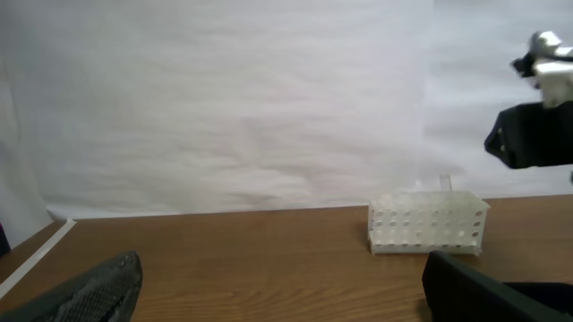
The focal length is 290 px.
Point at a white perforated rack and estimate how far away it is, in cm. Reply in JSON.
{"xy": [421, 222], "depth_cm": 48.6}
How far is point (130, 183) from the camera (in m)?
0.691
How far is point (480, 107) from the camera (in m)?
0.612
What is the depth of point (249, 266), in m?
0.495
